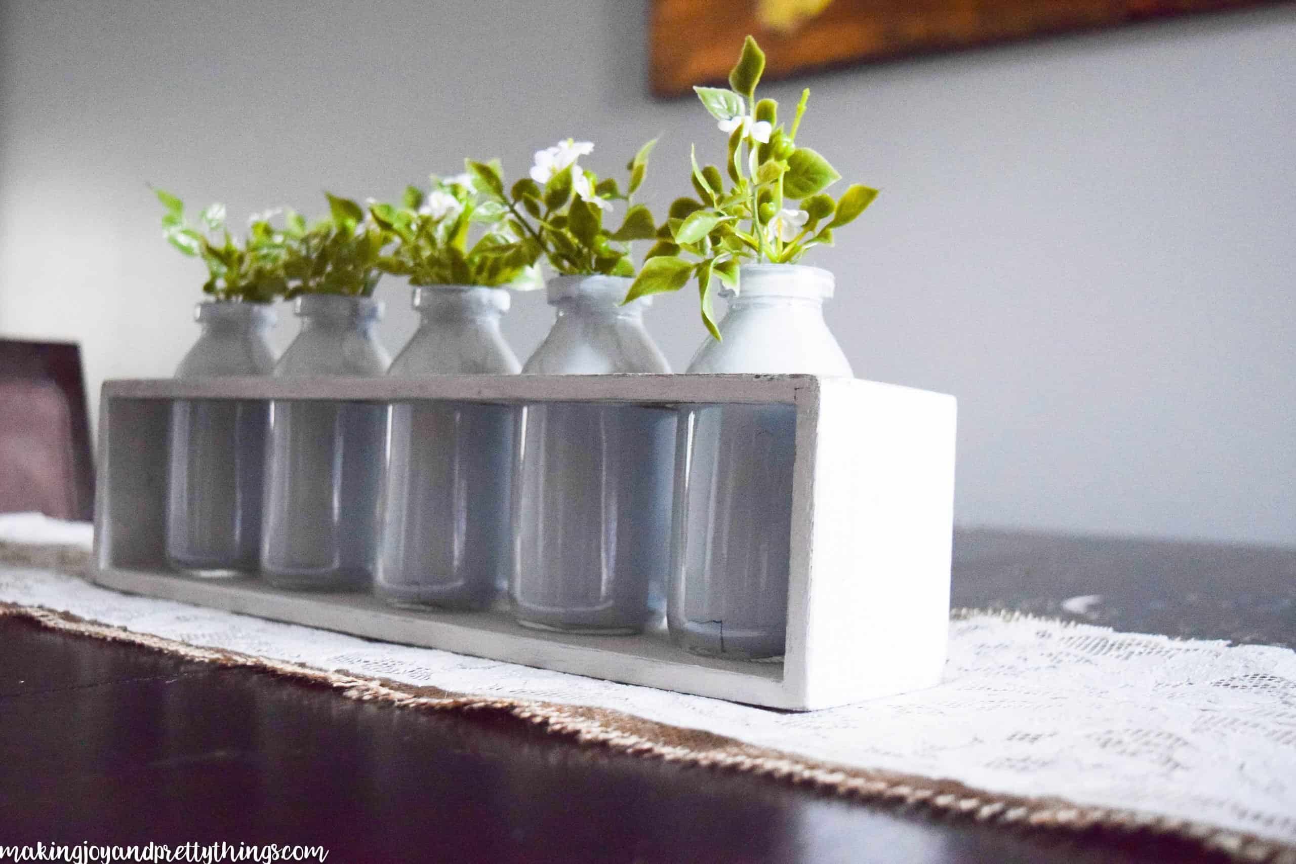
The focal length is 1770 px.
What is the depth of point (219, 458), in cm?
82.3
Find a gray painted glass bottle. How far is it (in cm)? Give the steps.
Position in the image: (745, 470)
Opposite edges: (711, 653), (780, 264)
Span in the image = sqrt((780 - 711)**2 + (653 - 264)**2) = 395 px
Real span ~ 14.3 cm
Distance from the camera = focal length * real span / span in the image = 1770 * 14.3 / 395 = 64.1 cm
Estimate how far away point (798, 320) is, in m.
0.651
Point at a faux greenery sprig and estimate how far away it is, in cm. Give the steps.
Position in the image: (746, 197)
Opposite edges: (702, 321), (809, 91)
Span in the image = sqrt((809 - 702)**2 + (321 - 91)**2) = 254 px
Real span ~ 9.4 cm
Distance from the camera = focal length * real span / span in the image = 1770 * 9.4 / 254 = 65.5 cm
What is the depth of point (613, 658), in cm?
64.6
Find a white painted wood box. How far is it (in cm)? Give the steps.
Position in the image: (832, 536)
Opposite edges: (100, 498), (949, 556)
Span in the image = sqrt((949 - 100)**2 + (556 - 498)**2) = 851 px
Real span ~ 31.2 cm
Distance from the camera = focal length * real span / span in the image = 1770 * 31.2 / 851 = 64.9 cm
